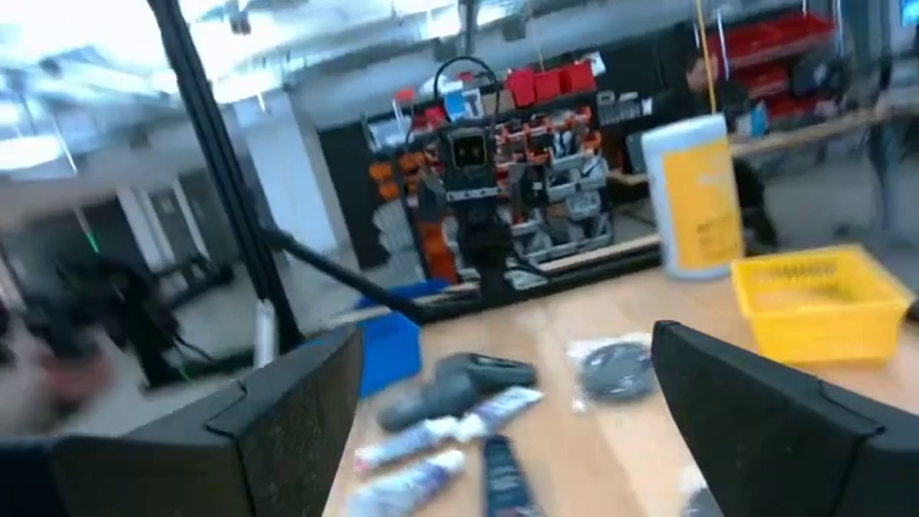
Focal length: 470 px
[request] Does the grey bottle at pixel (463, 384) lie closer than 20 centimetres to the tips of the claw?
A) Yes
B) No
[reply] B)
